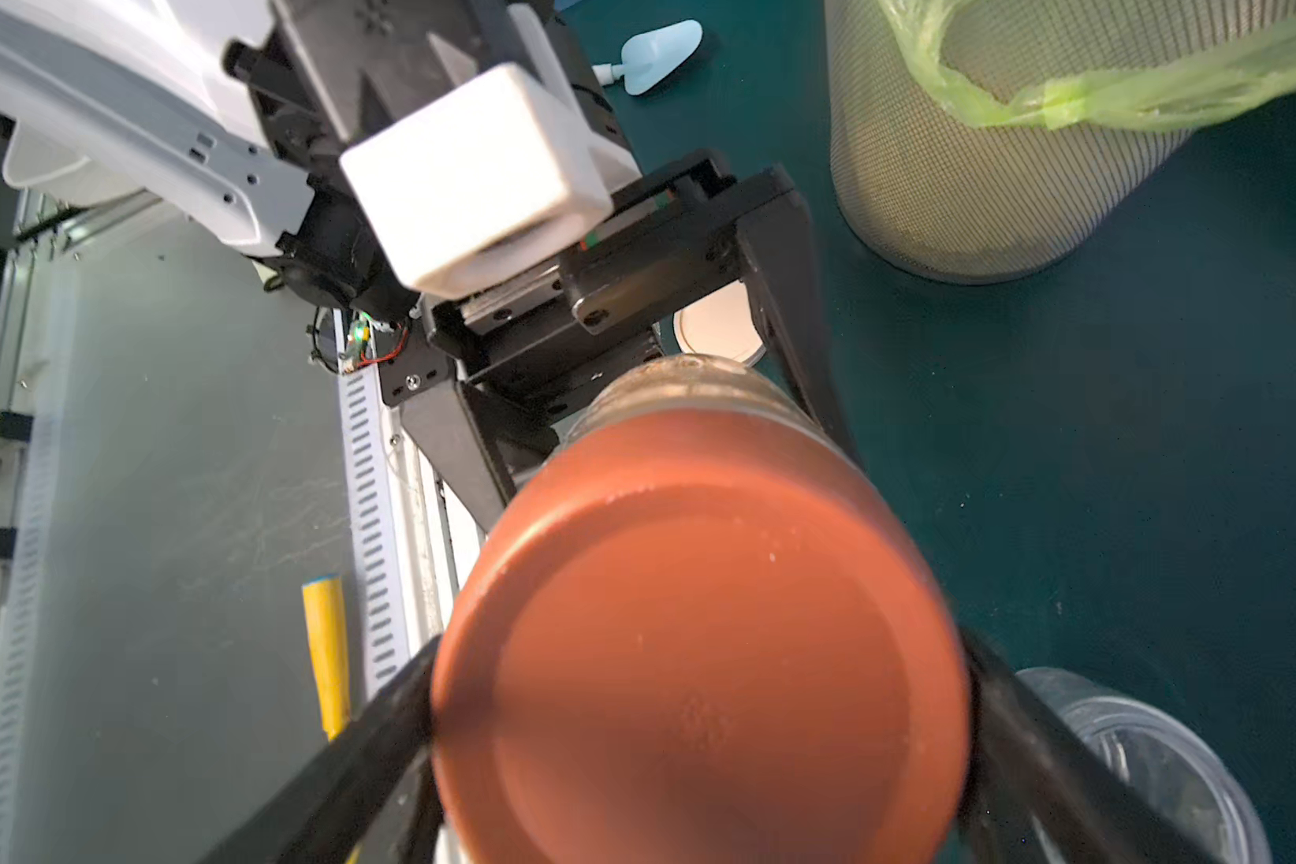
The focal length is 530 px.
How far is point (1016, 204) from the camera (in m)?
0.310
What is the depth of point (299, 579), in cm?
46.2
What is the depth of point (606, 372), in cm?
18.0
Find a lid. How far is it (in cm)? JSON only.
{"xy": [705, 690], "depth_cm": 7.8}
